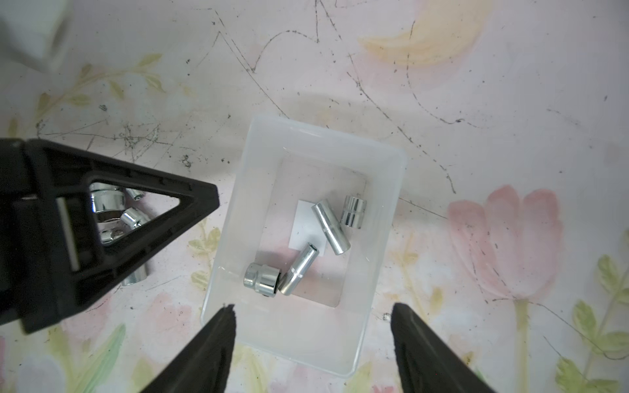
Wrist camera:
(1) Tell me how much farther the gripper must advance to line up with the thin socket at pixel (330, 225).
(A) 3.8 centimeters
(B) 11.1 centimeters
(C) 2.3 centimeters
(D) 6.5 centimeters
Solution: (B) 11.1 centimeters
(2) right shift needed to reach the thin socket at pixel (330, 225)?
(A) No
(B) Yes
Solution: (B) Yes
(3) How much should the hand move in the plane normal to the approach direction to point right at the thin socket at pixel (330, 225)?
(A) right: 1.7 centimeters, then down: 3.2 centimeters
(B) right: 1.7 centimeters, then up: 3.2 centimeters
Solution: (A) right: 1.7 centimeters, then down: 3.2 centimeters
